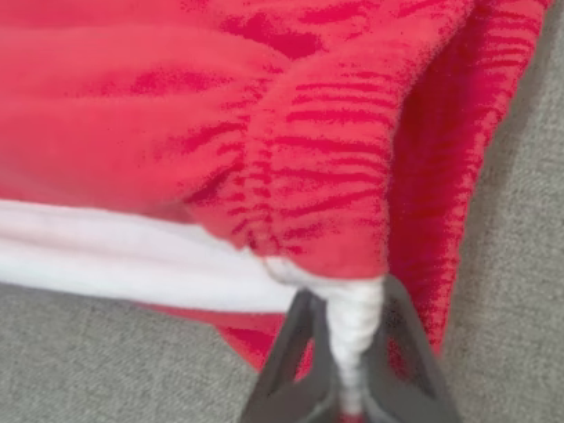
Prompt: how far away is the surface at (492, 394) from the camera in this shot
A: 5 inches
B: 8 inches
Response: A

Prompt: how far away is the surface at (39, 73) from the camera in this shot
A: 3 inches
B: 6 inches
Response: B

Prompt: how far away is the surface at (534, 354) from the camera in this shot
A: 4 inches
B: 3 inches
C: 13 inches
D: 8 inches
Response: A

